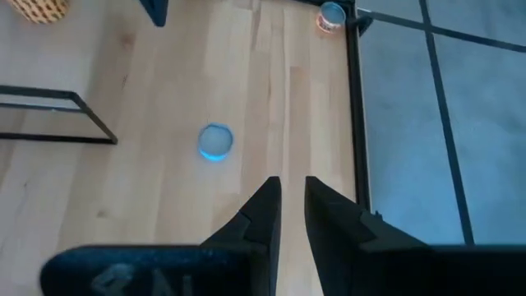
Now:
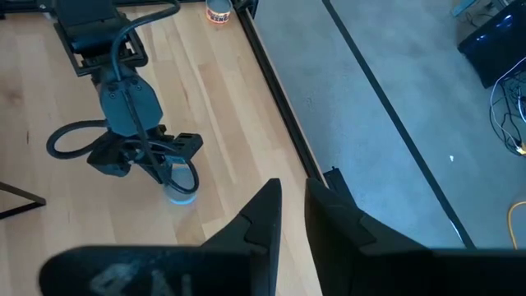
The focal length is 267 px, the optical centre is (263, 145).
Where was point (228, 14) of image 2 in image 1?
[337, 26]
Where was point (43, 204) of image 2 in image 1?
[115, 143]
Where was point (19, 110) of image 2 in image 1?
[126, 54]
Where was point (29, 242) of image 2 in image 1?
[94, 172]
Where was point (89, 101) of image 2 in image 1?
[184, 66]
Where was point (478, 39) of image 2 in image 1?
out of view
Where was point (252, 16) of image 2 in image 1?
[359, 36]
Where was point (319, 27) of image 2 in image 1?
[412, 64]
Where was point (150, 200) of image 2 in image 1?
[203, 177]
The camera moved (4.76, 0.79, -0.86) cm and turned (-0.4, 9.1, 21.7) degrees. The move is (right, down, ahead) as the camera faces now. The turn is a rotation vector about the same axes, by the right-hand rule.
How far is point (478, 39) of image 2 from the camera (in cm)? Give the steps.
Match in image 1: out of view, so can't triangulate
Estimated depth ≈ 223.6 cm
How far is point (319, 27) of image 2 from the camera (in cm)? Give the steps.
Match in image 1: (412, 64)
Lens distortion: small
Corrected for the turn = (412, 64) rotated by (0.4, -9.1, -21.7) degrees = (324, 28)
Disparity in x = 324 - 319 = 5 px, too small to triangulate
Estimated depth ≈ 201.7 cm
